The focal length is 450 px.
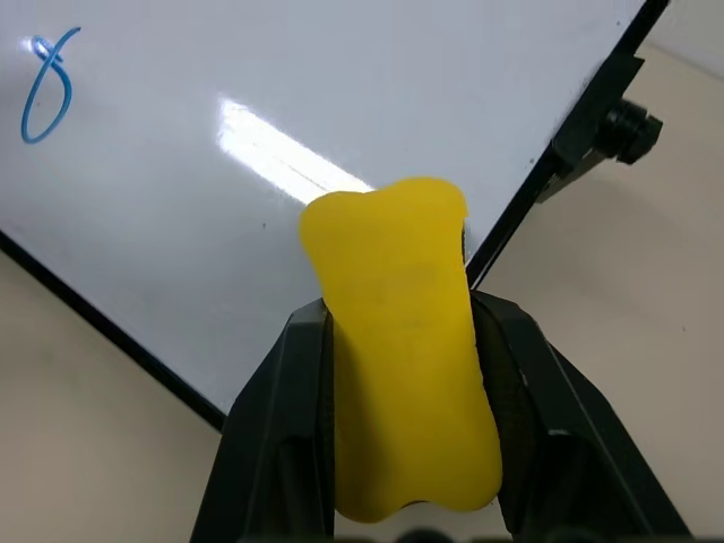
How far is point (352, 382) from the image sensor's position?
85 millimetres

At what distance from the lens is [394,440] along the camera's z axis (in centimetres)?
8.1

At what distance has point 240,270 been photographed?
116 mm

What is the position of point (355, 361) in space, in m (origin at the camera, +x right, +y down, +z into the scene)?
(0.000, 0.017, 0.086)

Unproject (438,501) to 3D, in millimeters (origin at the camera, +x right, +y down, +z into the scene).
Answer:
(14, 41, 78)

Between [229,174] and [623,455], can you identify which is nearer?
[623,455]

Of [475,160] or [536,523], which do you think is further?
[475,160]

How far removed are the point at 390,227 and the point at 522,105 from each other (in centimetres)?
5.4

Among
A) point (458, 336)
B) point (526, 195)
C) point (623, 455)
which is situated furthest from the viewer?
point (526, 195)

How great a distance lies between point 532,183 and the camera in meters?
0.113

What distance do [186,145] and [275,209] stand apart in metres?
0.034

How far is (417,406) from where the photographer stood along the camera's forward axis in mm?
82

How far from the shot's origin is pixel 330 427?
0.243ft

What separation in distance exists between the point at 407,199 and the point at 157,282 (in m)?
0.069

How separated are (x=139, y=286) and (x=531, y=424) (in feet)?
0.329

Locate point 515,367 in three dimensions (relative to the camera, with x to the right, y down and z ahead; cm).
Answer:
(2.5, 1.5, 7.0)

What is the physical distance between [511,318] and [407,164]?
53 millimetres

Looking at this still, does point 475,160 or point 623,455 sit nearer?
point 623,455

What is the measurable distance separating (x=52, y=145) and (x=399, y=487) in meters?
0.136

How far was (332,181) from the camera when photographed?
4.69 inches

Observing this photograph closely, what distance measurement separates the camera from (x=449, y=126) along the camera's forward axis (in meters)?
0.117

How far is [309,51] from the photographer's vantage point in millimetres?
127

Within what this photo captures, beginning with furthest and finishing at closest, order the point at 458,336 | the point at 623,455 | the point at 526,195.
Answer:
the point at 526,195
the point at 458,336
the point at 623,455
